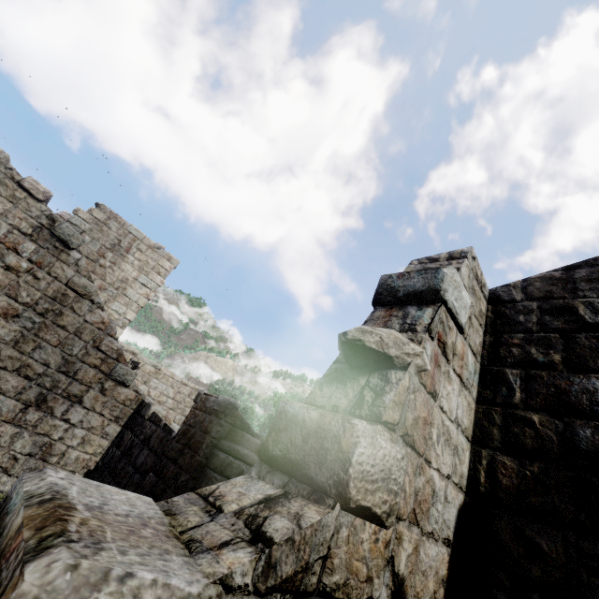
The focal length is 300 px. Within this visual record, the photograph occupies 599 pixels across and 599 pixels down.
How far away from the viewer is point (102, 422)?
8.59 m

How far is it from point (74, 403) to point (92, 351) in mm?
1433

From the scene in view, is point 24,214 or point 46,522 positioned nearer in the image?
point 46,522

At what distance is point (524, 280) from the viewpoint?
4000 millimetres

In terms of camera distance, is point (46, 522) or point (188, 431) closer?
point (46, 522)

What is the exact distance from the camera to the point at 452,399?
2.92 m

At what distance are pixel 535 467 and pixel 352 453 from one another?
7.37ft

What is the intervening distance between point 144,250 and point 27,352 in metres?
7.64

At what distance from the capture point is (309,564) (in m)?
1.43

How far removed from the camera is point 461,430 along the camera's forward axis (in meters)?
3.04

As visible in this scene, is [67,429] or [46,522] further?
[67,429]

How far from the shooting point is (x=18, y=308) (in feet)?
24.7

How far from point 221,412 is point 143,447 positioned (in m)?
3.27

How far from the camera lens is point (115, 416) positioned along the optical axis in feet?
29.0

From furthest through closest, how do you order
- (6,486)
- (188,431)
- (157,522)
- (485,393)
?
(6,486) → (188,431) → (485,393) → (157,522)

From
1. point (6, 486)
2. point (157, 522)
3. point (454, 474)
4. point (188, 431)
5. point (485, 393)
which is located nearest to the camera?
point (157, 522)

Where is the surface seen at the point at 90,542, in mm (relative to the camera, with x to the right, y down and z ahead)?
(-665, 772, 952)

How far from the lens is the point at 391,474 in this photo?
6.38 ft

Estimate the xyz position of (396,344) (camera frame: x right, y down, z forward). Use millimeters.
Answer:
(798, 374, 2467)

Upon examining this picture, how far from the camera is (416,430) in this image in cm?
232

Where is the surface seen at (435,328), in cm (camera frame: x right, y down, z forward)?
(126, 27, 276)

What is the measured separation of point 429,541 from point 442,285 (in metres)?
2.17

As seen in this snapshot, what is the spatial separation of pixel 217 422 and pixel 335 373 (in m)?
3.82
